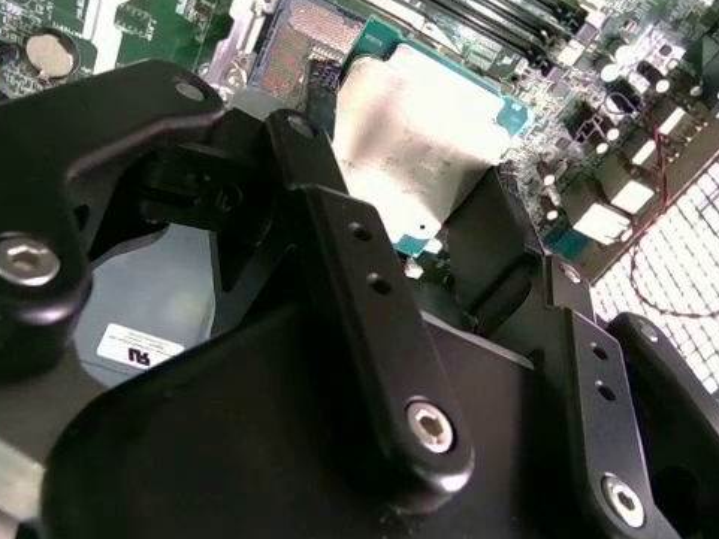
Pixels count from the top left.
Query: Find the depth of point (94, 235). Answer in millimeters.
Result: 93 millimeters
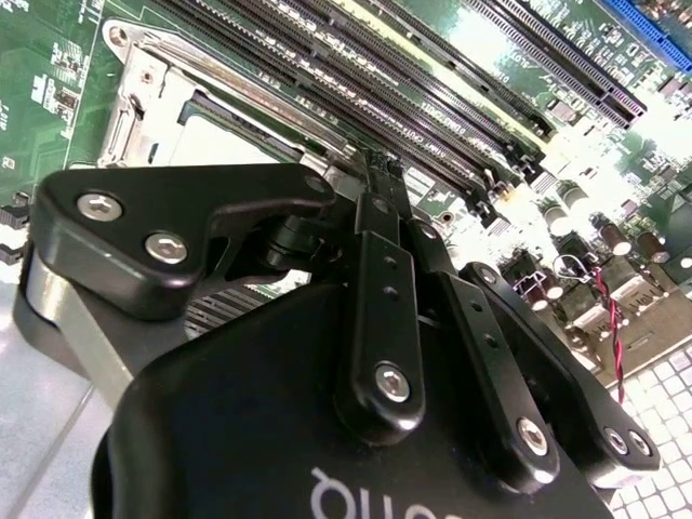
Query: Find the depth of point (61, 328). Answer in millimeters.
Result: 76 millimeters
